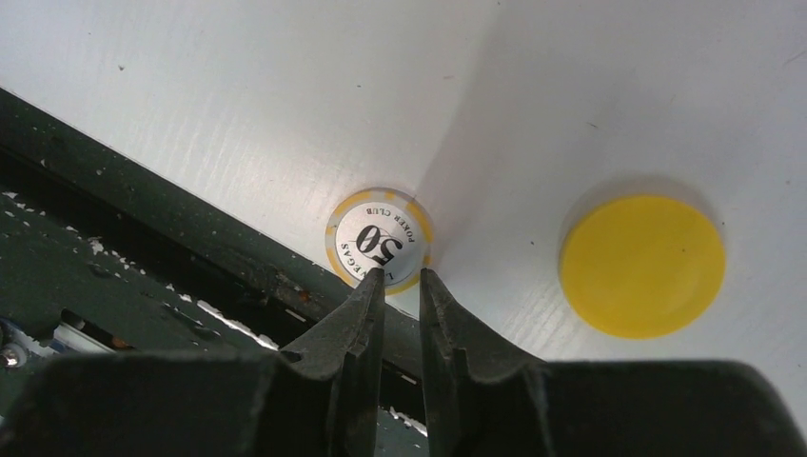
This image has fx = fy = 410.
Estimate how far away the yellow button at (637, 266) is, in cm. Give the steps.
Actual span ≈ 5.0 cm
Endpoints: (560, 266), (724, 266)
Span in the image = 724 − 560 = 164 px
Depth = focal length × actual span / span in the image = 410 × 5.0 / 164 = 12.5 cm
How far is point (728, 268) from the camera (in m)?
0.13
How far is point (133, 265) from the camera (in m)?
0.17
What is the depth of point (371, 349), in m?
0.08
